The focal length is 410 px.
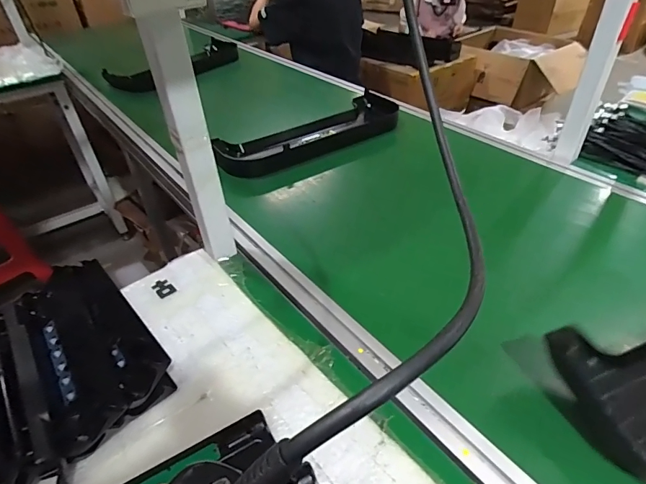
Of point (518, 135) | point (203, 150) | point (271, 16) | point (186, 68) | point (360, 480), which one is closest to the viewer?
point (360, 480)

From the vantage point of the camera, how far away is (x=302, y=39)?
1.864 m

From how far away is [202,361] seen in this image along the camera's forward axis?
51.9cm

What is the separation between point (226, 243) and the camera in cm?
66.9

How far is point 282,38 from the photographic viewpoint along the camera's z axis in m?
1.889

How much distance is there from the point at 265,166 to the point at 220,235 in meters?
0.299

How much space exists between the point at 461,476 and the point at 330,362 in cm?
19.3

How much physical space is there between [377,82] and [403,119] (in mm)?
1378

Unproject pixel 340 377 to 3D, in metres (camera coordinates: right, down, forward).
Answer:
(0.022, 0.169, 0.500)

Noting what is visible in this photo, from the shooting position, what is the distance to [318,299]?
0.599 metres

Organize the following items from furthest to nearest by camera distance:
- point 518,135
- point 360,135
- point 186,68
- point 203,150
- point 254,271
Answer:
1. point 518,135
2. point 360,135
3. point 254,271
4. point 203,150
5. point 186,68

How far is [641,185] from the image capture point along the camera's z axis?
2.651 feet

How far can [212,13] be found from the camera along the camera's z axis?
2134 mm

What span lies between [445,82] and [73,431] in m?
2.399

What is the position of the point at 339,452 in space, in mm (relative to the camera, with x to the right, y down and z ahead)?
(17, 222, 420)

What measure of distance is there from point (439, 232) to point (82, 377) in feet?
2.107

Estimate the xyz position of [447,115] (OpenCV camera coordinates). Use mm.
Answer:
(499, -506, 1624)

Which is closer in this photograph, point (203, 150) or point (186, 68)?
point (186, 68)

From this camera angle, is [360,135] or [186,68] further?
[360,135]

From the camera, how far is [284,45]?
1887 mm

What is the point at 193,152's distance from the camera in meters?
0.560

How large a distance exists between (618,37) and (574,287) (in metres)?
0.479

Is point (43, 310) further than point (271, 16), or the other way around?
point (271, 16)
